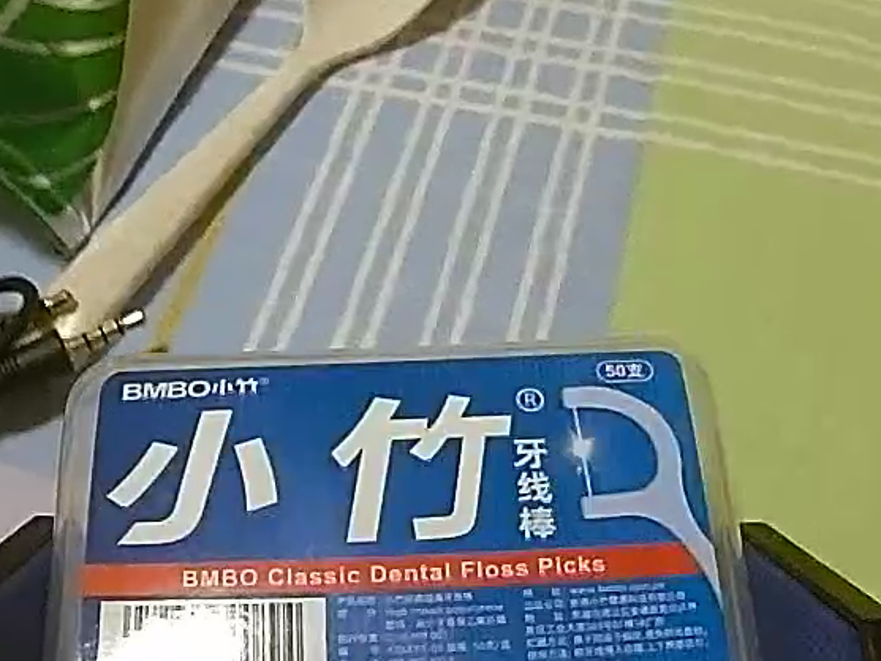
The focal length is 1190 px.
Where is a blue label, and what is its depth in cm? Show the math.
Pixel: (426, 544)
Edge pixels: (83, 554), (712, 538)
Apparent span = √((712 - 83)² + (554 - 538)²) = 629 px
Physical span ≈ 6.6 cm
Depth = focal length · physical span / apparent span = 1190 · 6.6 / 629 = 12.5 cm
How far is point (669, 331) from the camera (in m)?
0.203
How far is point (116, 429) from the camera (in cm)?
12.9
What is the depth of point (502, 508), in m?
0.122
